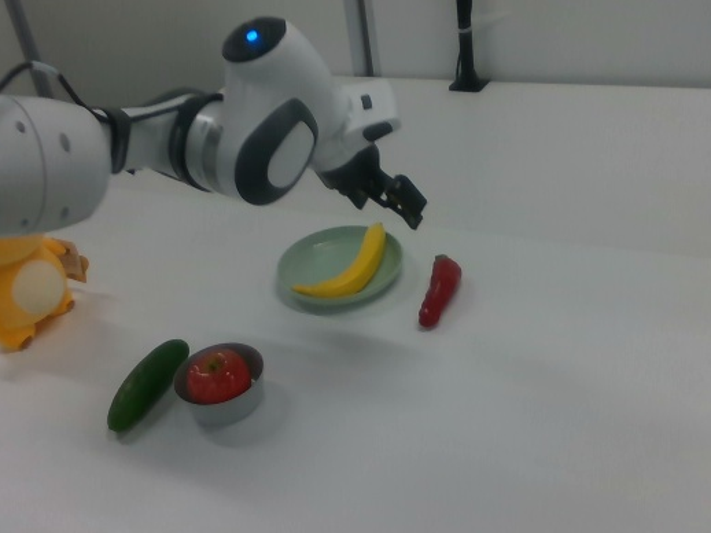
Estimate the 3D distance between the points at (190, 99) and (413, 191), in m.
0.283
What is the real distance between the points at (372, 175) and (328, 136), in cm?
10.2
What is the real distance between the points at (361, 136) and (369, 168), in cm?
6.4
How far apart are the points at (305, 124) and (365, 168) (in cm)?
14.7
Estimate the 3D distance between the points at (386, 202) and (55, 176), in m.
0.466
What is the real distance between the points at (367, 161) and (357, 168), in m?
0.015
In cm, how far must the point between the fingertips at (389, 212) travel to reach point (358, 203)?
4.5
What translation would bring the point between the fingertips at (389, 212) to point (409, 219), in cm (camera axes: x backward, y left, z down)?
4.9, -2.3, 1.1
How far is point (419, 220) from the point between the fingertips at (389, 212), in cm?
5.6
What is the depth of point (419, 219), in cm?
104.8
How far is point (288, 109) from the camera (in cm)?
82.2
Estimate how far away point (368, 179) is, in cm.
97.4
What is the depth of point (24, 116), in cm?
62.8
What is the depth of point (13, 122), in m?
0.618
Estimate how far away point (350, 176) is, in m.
0.959
